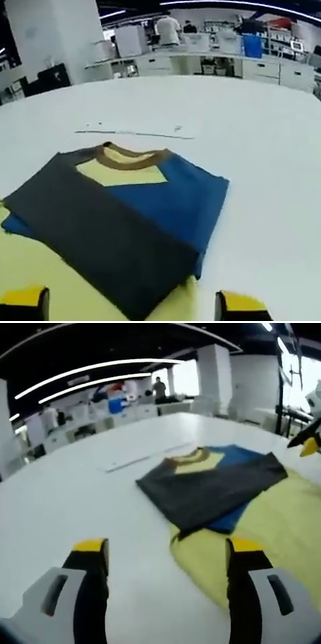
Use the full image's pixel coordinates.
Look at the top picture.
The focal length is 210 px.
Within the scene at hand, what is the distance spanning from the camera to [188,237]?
7.86 inches

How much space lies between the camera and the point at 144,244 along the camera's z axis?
7.85 inches

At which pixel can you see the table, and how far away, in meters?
(292, 190), 0.255 meters

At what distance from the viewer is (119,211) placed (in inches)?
9.62

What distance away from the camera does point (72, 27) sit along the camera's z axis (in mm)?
2284

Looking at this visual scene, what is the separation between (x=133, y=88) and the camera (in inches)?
30.93

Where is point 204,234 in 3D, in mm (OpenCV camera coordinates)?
(48, 75, 200)

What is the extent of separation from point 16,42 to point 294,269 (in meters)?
3.79

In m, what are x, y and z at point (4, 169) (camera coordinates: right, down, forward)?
(-0.374, 0.007, 0.392)

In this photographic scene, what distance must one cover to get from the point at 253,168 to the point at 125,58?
2319 mm

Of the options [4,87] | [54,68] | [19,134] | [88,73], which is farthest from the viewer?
[4,87]

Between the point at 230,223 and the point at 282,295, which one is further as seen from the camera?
the point at 230,223

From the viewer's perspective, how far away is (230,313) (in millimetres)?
71

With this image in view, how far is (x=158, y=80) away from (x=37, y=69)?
2.65 meters

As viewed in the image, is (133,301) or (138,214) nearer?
(133,301)

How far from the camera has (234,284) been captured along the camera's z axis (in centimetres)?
16.0

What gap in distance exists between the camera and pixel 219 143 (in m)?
0.37

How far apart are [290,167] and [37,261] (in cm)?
39.9
